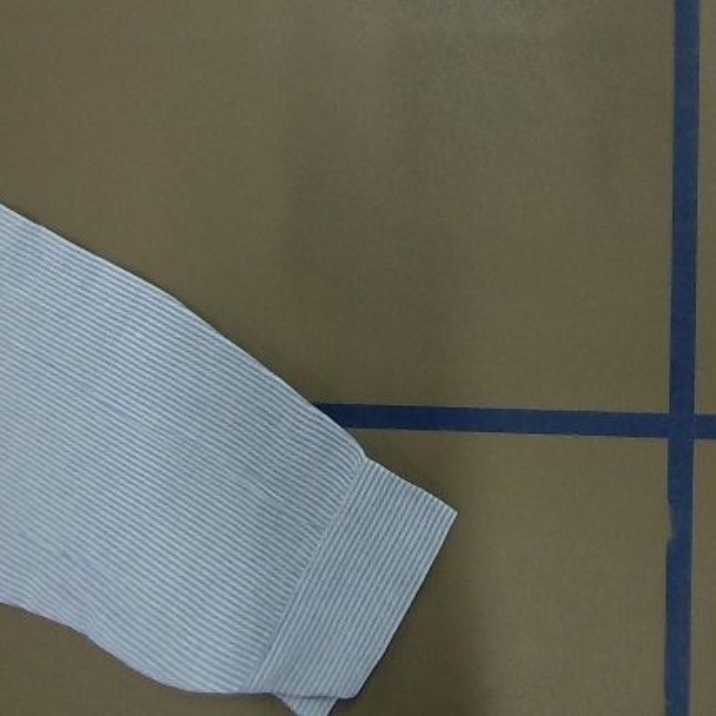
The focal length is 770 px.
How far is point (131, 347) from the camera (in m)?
0.32
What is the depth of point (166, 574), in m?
0.32
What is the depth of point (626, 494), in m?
0.31
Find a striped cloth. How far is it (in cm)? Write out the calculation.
Pixel: (105, 473)
Edges: (22, 607), (184, 309)
Apparent size = sqrt((184 - 22)^2 + (607 - 309)^2) = 339 px
True size: about 14.3 cm
Distance = focal length * true size / apparent size = 770 * 14.3 / 339 = 32.5 cm
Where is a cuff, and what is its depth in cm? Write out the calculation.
Pixel: (364, 574)
Edges: (305, 571), (400, 621)
Apparent size = sqrt((400 - 305)^2 + (621 - 571)^2) = 107 px
True size: about 4.3 cm
Distance = focal length * true size / apparent size = 770 * 4.3 / 107 = 30.9 cm
